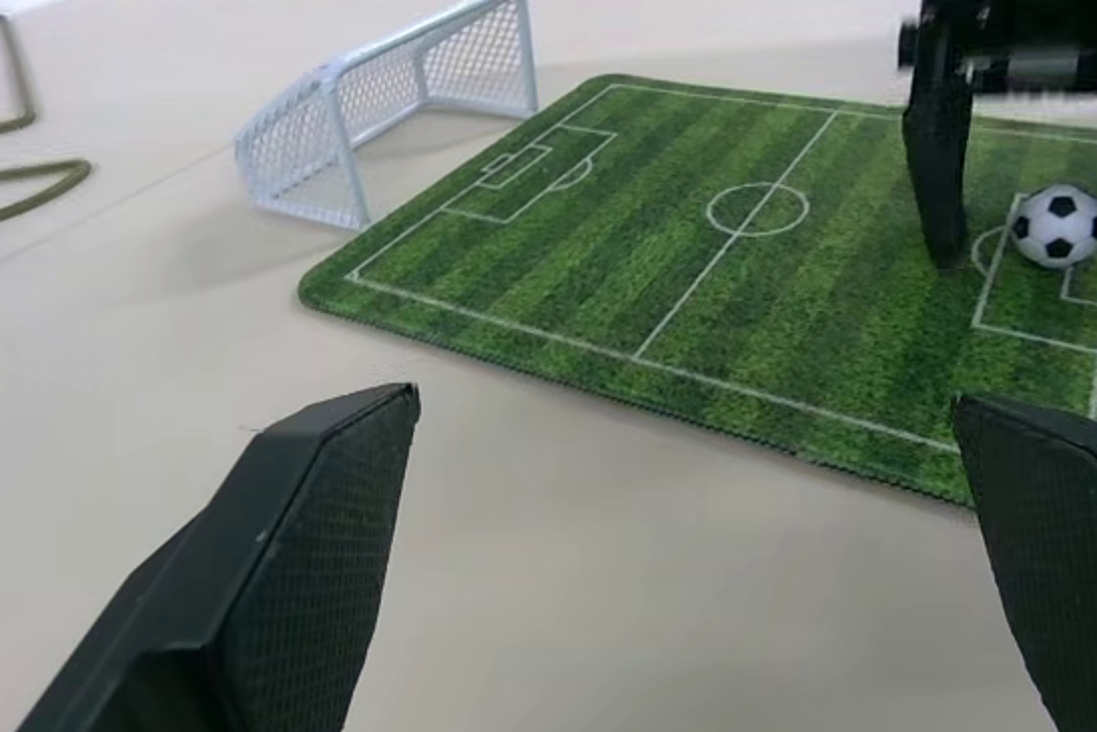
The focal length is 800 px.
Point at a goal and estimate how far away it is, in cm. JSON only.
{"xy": [279, 149], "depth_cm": 29.5}
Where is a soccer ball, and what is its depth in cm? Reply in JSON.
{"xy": [1059, 225], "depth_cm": 21.5}
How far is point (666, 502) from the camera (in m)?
0.17
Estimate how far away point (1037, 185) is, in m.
0.26
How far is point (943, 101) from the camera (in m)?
0.22
